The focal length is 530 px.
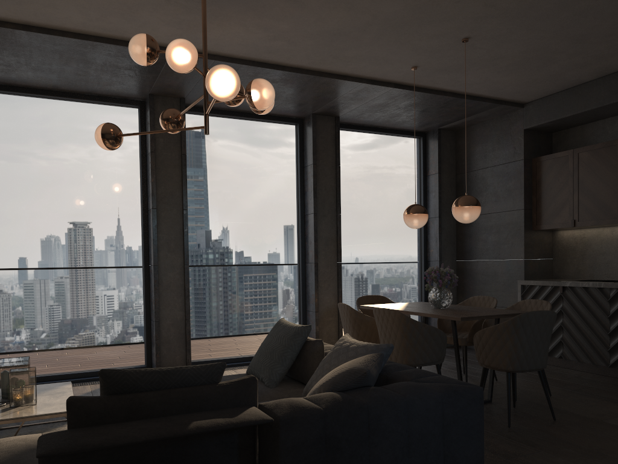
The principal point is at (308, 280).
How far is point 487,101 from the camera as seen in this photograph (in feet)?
20.0

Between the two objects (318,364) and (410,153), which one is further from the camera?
(410,153)

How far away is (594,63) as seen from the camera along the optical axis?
200 inches

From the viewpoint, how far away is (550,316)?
382cm

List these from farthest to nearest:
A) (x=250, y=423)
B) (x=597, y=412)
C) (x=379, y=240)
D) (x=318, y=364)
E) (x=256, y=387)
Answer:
(x=379, y=240)
(x=597, y=412)
(x=318, y=364)
(x=256, y=387)
(x=250, y=423)

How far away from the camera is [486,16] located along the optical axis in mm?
4060

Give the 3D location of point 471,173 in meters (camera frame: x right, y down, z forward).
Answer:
(2.18, -1.44, 7.19)

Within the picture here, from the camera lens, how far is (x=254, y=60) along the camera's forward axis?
487cm

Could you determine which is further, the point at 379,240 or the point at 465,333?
the point at 379,240

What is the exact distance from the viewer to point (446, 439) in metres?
2.52

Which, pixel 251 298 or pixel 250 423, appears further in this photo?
pixel 251 298

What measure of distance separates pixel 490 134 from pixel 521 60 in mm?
1919

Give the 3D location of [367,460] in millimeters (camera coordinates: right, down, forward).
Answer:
(258, 785, 2337)

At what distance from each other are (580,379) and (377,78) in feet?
11.9

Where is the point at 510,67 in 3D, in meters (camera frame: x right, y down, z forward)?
(1.95, -2.06, 5.17)

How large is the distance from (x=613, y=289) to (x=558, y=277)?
1237 millimetres

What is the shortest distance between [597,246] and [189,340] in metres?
4.72

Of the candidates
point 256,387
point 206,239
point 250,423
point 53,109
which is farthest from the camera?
point 206,239

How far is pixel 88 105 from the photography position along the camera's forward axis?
18.5ft

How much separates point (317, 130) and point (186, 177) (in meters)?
1.75

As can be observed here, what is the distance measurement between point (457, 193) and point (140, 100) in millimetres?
4300

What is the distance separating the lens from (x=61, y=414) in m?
3.23

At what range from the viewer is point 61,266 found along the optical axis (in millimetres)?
5551
